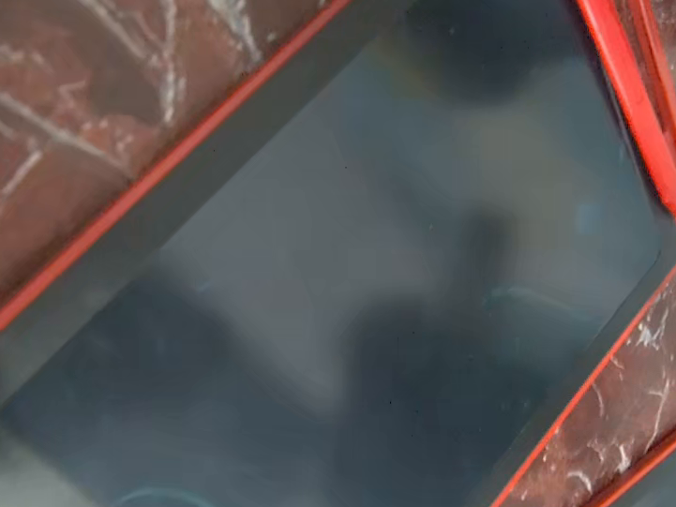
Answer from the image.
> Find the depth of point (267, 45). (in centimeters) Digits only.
13.7
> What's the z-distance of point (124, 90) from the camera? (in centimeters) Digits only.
12.3
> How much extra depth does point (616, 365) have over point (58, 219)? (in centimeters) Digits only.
10.4
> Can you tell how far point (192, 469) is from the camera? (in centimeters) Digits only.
13.9
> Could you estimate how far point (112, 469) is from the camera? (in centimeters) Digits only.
12.9
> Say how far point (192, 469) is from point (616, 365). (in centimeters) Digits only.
15.7
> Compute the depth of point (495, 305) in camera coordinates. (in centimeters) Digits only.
18.2
